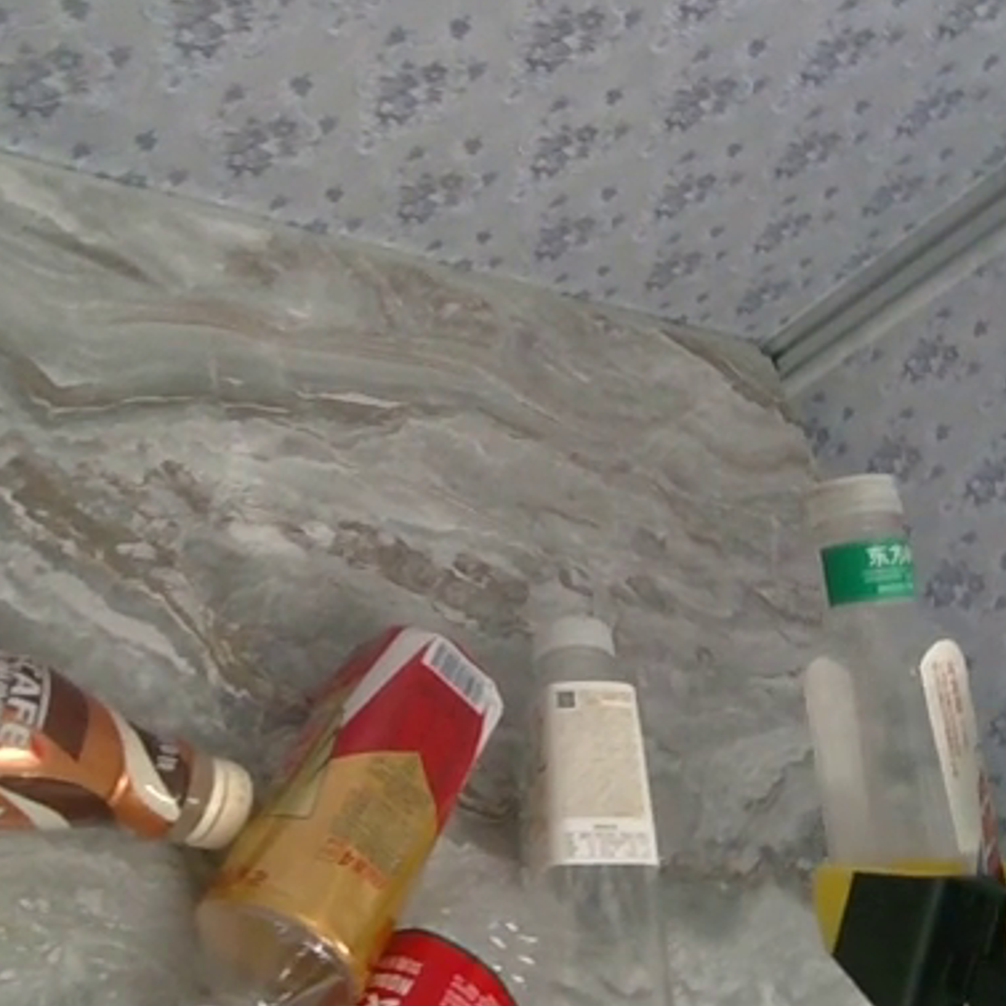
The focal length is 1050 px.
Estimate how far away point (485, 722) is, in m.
0.433
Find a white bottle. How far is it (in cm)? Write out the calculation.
Location: (592, 855)
Opposite edges: (528, 840), (653, 829)
Apparent size = √((653 - 528)² + (840 - 829)²) = 125 px
Physical size ≈ 5.4 cm
Depth = focal length × physical size / apparent size = 1050 × 5.4 / 125 = 45.4 cm
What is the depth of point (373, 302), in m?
0.618
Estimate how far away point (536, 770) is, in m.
0.465
